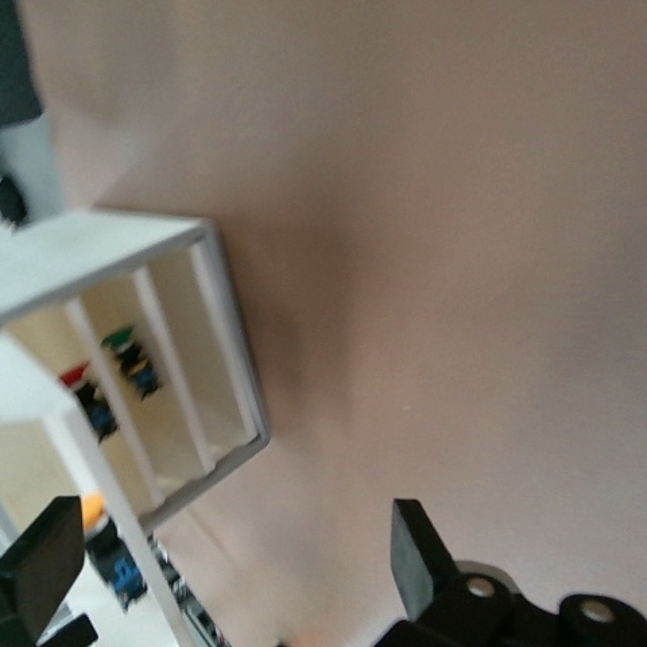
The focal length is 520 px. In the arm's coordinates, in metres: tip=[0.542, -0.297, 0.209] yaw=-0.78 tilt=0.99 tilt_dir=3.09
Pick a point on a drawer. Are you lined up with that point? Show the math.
Drawer: at (225, 351)
Where the gripper would land if it went straight down: (551, 274)
Error right in the image ~ -0.279 m
Error up in the image ~ -0.223 m
Image right, in the arm's axes = (cos(yaw), sin(yaw)) = (cos(-0.78), sin(-0.78)) = (0.711, -0.703)
Image up, in the arm's axes = (-sin(yaw), cos(yaw)) = (0.703, 0.711)
Move = error right * image right + error up * image up = -0.279 * (0.711, -0.703) + (-0.223) * (0.703, 0.711) = (-0.355, 0.038) m
Target = tip + move = (0.542, -0.297) + (-0.355, 0.038) = (0.187, -0.259) m
Length of the move = sqrt((-0.355)**2 + 0.038**2) = 0.357 m
Lined up (within 0.02 m)? 0.357 >= 0.02, so no
